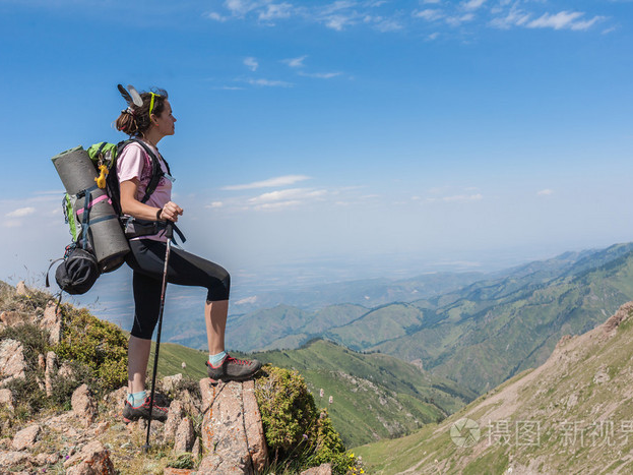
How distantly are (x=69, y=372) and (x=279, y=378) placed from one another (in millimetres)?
4928

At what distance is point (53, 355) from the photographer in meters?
9.39

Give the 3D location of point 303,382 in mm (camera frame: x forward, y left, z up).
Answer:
(8447, 281, -3010)

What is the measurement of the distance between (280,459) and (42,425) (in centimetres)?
458

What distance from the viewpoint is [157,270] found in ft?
21.1

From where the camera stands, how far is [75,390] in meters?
8.82

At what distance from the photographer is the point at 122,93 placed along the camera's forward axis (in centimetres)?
648

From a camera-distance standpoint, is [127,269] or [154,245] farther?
[127,269]

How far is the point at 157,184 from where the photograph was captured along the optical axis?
640cm

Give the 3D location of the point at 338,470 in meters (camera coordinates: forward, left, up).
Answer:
(8.14, -0.44, -4.65)

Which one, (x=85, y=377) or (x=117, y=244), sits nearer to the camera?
(x=117, y=244)

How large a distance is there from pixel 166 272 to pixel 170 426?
3109 millimetres

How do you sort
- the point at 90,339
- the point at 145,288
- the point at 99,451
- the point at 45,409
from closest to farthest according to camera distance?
the point at 99,451
the point at 145,288
the point at 45,409
the point at 90,339

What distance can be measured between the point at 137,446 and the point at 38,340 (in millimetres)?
4595

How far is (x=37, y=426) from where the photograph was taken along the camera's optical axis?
7403 millimetres

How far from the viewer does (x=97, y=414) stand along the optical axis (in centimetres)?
836

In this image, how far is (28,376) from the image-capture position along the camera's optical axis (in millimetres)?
8972

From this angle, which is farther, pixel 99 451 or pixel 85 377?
pixel 85 377

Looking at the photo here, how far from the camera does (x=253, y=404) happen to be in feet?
24.1

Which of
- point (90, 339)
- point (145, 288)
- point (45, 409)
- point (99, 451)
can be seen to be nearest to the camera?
point (99, 451)

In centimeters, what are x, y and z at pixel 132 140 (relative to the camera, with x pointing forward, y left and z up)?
(625, 282, 148)

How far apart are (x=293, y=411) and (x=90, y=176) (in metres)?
5.49

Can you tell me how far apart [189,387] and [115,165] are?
6.05 m
